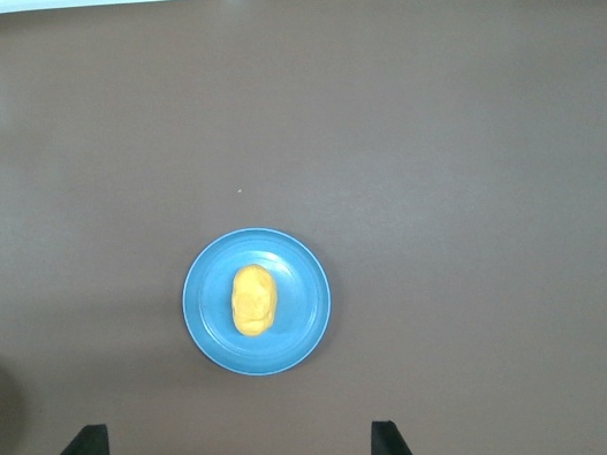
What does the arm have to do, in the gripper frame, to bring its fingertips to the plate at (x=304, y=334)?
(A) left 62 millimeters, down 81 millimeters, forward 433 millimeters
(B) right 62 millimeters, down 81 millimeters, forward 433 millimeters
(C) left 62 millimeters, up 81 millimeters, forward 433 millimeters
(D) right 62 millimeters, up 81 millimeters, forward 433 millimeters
(B) right 62 millimeters, down 81 millimeters, forward 433 millimeters
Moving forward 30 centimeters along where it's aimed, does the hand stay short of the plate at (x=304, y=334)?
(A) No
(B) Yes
(B) Yes
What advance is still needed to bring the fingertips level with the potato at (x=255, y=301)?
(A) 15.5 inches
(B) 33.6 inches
(A) 15.5 inches
